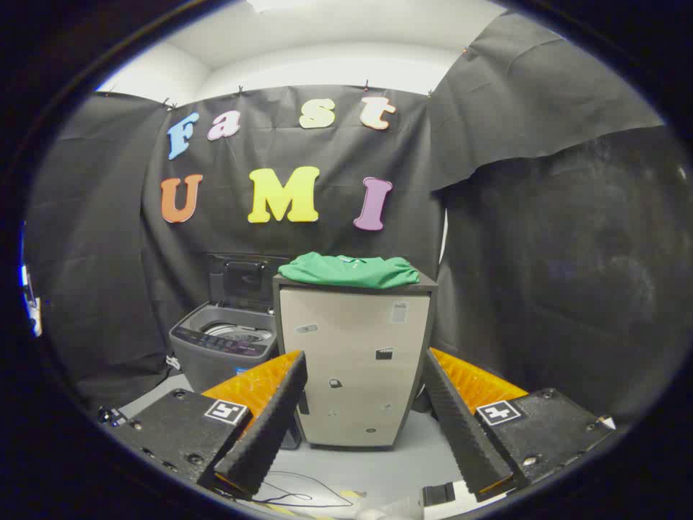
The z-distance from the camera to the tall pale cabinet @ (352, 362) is 0.556 m.
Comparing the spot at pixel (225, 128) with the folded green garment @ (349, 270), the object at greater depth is the spot at pixel (225, 128).
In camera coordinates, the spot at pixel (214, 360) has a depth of 0.552 m.
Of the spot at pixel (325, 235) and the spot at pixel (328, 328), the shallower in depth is the spot at pixel (328, 328).
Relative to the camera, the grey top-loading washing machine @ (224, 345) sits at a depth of 0.599 m.
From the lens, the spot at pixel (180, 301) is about 1.155 m away.
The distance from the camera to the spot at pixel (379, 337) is 0.540 m.
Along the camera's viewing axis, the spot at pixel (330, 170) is 1.061 m out.
